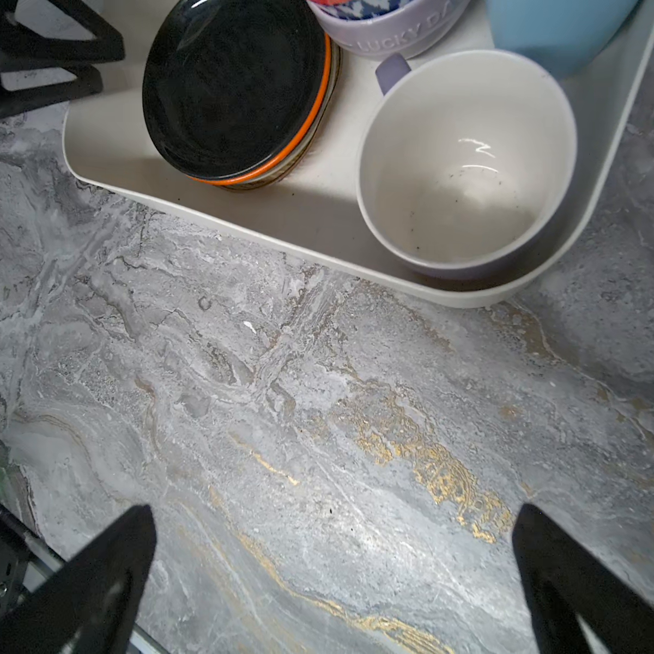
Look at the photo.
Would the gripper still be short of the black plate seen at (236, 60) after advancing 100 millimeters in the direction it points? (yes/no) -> Yes.
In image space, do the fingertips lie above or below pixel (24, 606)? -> Above.
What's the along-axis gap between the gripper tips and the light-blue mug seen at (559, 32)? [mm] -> 158
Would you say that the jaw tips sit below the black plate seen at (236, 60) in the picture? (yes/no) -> Yes.
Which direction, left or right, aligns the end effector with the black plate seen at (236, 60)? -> left
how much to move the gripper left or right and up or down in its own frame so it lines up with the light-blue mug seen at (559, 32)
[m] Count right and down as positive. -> [+0.115, -0.124]
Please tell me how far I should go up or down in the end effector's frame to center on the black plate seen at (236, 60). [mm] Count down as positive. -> -128
